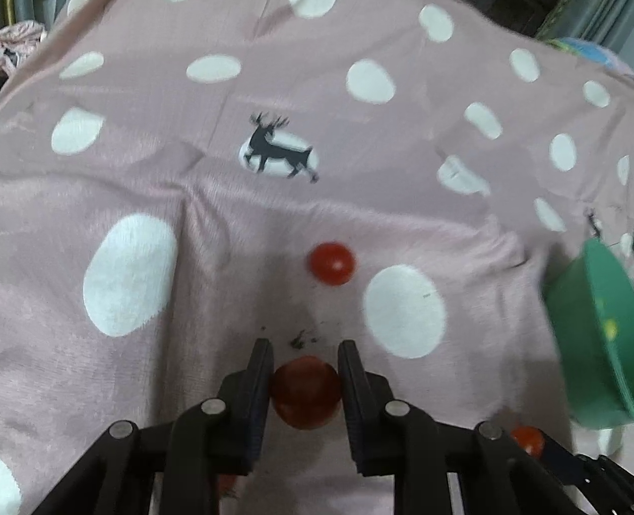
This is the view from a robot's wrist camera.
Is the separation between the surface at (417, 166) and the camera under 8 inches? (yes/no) No
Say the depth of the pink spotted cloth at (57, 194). About 6.4 inches from the camera.
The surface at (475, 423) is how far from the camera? Approximately 6.6 inches.
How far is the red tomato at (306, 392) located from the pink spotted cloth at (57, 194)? That's roughly 8.6 inches.
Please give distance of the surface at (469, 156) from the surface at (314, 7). Somewhere around 11.6 inches.
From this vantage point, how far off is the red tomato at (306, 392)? Roughly 4.0 inches from the viewpoint.
